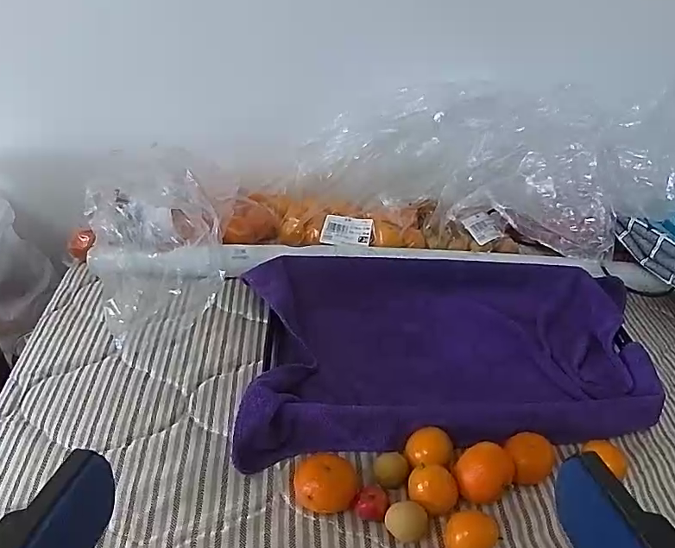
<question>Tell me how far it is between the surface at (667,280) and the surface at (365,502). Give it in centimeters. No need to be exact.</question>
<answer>approx. 45 cm</answer>
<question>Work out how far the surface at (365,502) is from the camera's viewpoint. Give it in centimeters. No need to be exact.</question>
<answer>approx. 31 cm</answer>
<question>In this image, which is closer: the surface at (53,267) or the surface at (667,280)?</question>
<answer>the surface at (667,280)</answer>
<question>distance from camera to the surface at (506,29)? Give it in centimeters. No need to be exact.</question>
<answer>approx. 59 cm</answer>
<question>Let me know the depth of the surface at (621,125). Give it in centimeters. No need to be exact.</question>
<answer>approx. 50 cm</answer>
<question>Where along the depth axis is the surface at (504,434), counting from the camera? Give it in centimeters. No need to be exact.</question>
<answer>approx. 36 cm</answer>
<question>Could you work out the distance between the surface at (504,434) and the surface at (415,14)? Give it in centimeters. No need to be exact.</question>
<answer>approx. 48 cm</answer>
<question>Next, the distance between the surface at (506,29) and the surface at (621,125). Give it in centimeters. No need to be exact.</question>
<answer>approx. 19 cm</answer>
